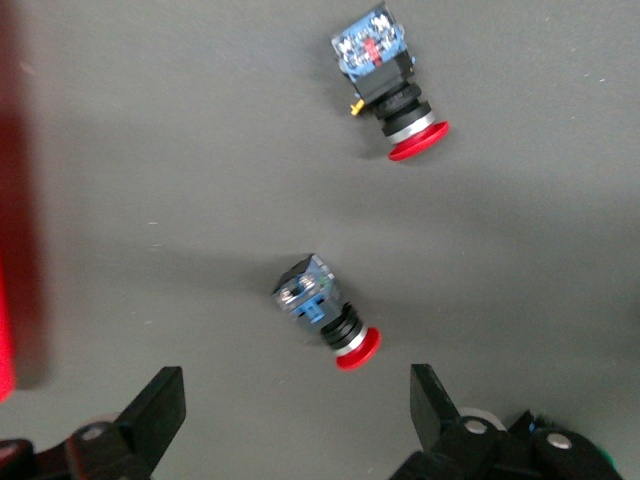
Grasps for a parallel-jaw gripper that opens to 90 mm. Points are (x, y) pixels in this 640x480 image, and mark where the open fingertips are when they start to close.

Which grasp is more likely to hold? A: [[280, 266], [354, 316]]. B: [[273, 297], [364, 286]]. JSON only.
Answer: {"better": "B", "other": "finger_hits_object"}

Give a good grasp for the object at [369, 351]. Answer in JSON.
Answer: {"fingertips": [[307, 344], [364, 267]]}

